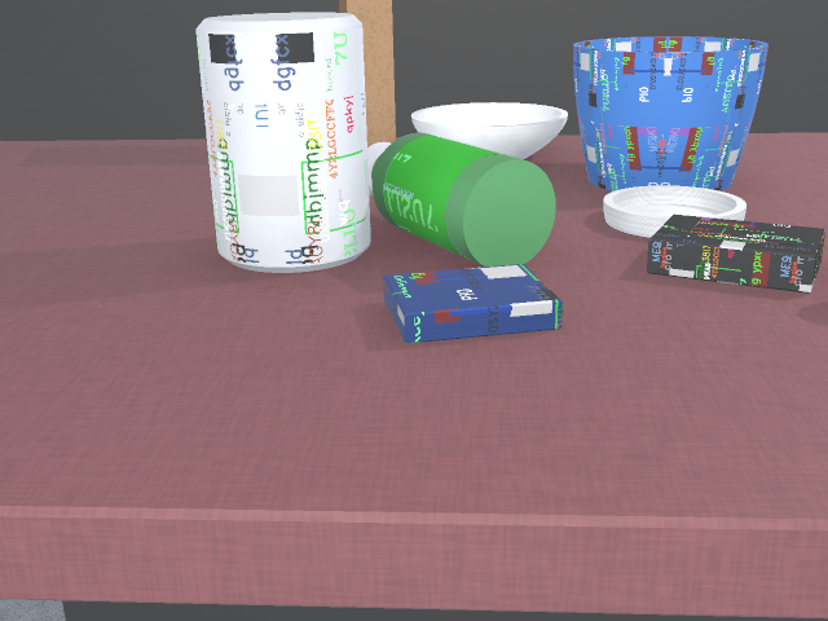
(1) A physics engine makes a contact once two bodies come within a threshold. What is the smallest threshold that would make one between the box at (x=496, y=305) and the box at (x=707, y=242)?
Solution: roughly 5.9 centimetres
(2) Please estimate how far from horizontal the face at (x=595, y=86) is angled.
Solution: roughly 84 deg
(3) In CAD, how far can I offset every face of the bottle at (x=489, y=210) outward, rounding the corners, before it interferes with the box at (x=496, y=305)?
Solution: roughly 2.0 centimetres
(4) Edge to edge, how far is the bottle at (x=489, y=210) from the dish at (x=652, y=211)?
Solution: roughly 5.9 centimetres
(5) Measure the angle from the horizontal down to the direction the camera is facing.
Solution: roughly 21 deg
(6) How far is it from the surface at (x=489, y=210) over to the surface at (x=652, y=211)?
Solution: roughly 13.8 centimetres
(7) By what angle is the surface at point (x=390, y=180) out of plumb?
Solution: roughly 16 deg
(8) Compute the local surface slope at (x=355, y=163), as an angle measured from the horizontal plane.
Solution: roughly 90 deg
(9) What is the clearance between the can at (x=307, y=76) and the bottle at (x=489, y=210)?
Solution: roughly 0.8 centimetres
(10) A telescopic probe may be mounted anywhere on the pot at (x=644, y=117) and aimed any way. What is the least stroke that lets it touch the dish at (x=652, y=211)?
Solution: roughly 1.7 centimetres
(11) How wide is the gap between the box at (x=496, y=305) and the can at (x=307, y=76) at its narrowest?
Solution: roughly 5.1 centimetres
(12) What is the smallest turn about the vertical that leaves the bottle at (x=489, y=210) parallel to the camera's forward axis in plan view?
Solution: roughly 30 deg
